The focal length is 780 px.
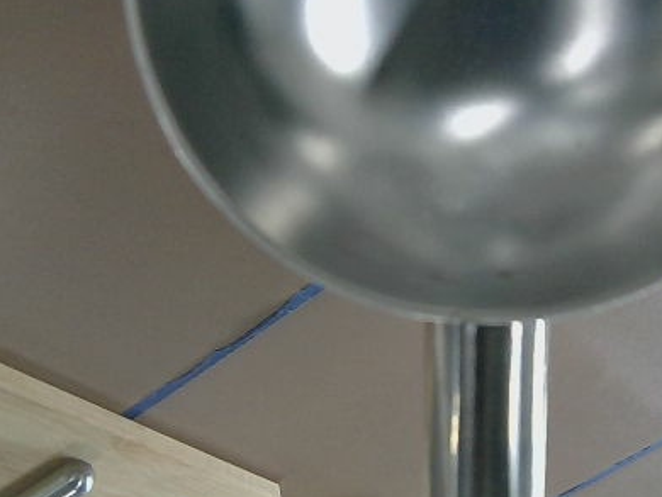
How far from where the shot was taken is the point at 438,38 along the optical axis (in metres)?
0.12

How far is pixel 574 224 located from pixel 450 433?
0.114 ft

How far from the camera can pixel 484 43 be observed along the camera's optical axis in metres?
0.12

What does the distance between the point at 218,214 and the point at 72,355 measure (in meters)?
0.14

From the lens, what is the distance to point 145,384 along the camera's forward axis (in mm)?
512

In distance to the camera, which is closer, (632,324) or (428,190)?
(428,190)

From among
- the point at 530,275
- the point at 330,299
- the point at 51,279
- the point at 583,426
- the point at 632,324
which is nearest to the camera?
the point at 530,275

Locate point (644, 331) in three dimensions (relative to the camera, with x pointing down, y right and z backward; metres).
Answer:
(0.063, 0.234, -0.569)

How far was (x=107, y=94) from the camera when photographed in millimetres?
367

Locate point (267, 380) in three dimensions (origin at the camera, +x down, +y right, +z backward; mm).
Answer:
(88, -42, -531)

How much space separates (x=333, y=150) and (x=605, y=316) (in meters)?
0.47

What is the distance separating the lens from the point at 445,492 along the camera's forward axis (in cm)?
10.9

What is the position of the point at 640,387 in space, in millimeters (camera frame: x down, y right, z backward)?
(114, 253, -623)

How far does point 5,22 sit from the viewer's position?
337mm

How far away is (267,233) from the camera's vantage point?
0.11 m

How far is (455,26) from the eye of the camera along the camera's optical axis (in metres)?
0.12

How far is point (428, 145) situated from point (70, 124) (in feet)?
0.96

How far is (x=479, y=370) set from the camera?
0.10m

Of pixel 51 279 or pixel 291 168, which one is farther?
pixel 51 279

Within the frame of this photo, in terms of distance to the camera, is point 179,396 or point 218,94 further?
point 179,396

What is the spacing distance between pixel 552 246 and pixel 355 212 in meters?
0.03

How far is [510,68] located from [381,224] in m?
0.03

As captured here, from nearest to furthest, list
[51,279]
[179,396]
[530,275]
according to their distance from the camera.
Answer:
1. [530,275]
2. [51,279]
3. [179,396]
